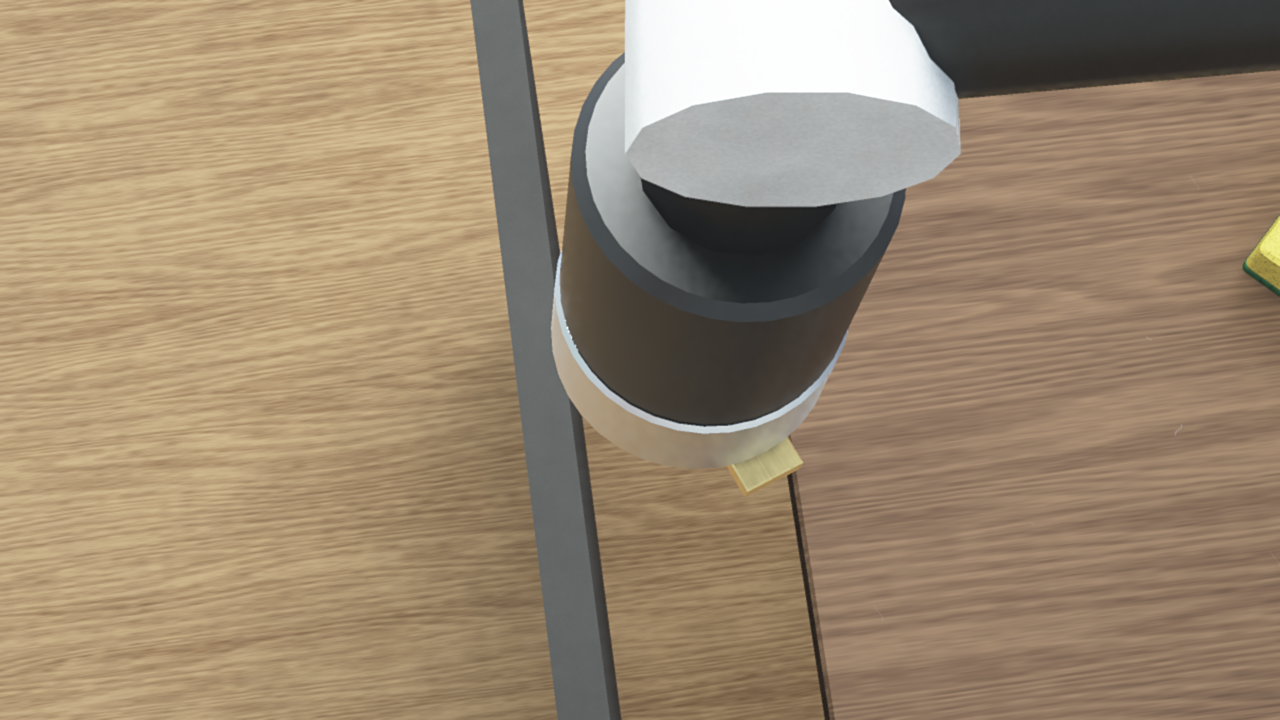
[request] From where this photo was taken, how far away is the spot at (979, 322) (cm)?
[reply] 93.5cm
[request] Report the point-to-point distance between the spot at (610, 198) and the spot at (979, 322). (Unit: cm)
[reply] 54.9cm
[request] Which is at less depth: the spot at (355, 116) or the spot at (1206, 276)?
[reply] The spot at (1206, 276)
